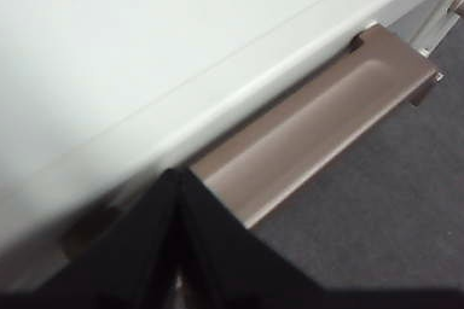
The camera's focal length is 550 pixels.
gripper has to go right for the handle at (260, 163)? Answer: Yes
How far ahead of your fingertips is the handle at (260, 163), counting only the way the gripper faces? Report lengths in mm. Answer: 32 millimetres
